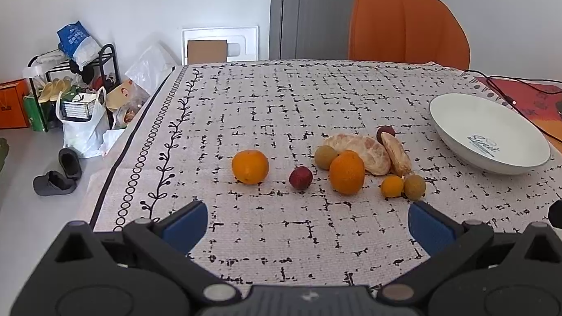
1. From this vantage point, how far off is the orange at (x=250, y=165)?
301 mm
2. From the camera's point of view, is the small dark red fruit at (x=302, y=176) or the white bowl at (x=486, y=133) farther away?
the white bowl
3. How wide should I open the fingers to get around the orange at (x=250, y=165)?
38 mm
